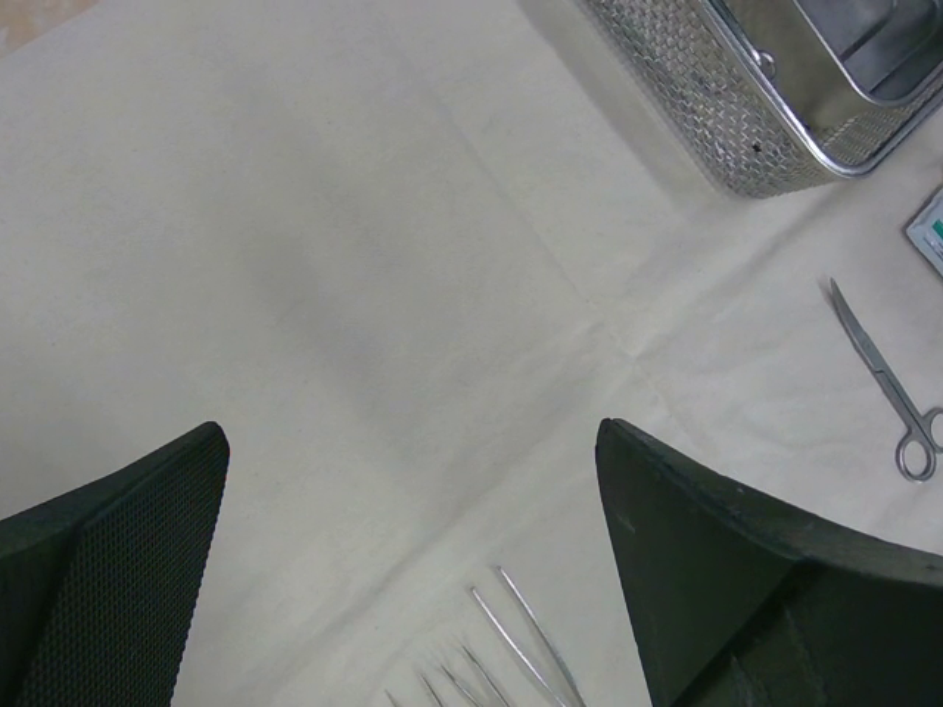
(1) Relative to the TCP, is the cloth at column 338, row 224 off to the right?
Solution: No
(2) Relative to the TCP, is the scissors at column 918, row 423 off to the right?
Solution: Yes
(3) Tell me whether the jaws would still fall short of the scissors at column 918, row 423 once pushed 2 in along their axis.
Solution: Yes
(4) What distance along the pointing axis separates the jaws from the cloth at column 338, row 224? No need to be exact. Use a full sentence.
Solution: Looking down the gripper's axis, the fingertips are behind the cloth at column 338, row 224 by 0.17 m.
